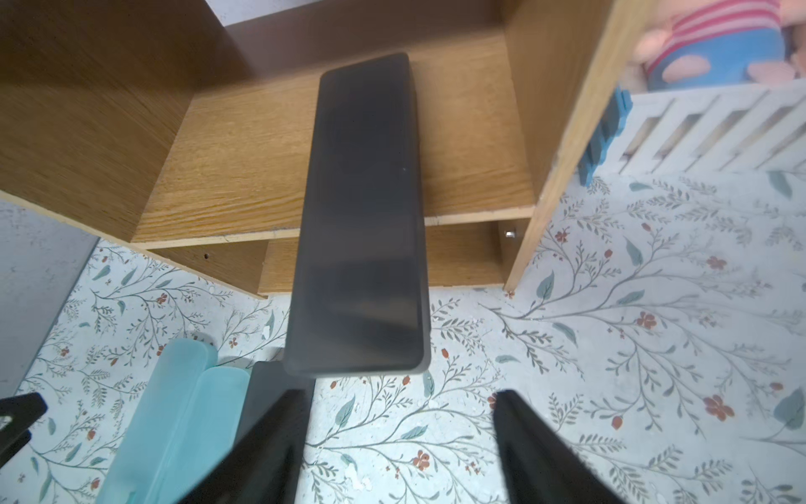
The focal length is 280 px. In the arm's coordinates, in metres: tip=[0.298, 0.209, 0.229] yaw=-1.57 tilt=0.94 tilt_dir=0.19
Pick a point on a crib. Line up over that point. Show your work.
Crib: pixel (731, 128)
Going straight down, the gripper lands at: (454, 400)
Gap right in the picture ≈ 0.279 m
Gap up in the picture ≈ 0.217 m
Picture right, in the arm's axes = (cos(yaw), sin(yaw)) = (cos(-1.57), sin(-1.57)) = (0.001, -1.000)
Picture up, in the arm's axes = (-sin(yaw), cos(yaw)) = (1.000, 0.001)
Move = gap right · picture right + gap up · picture up = 0.279 · (0.001, -1.000) + 0.217 · (1.000, 0.001) = (0.217, -0.279) m
Target = tip + move = (0.298, 0.209) + (0.217, -0.279) = (0.515, -0.070) m
Length of the move = √(0.217² + (-0.279)²) = 0.353 m
Lined up to begin with (within 0.02 m)? 0.353 ≥ 0.02, so no
